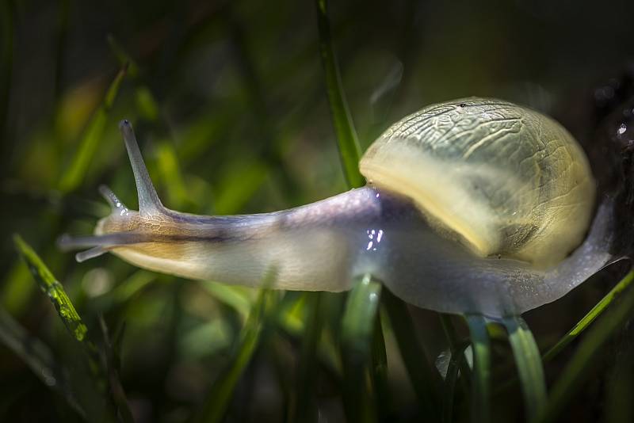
Measured from the camera, the yellow shell seen at (490, 177) is 72 mm away.
Measured from the camera, the snail is 75 mm away.
Measured from the camera, the spot at (471, 279) is 74 mm away.
Measured from the camera, the spot at (163, 306) is 91 mm away.
Measured from the camera, the spot at (548, 222) is 76 mm away.
Measured from the camera, the spot at (168, 339) is 86 mm away.
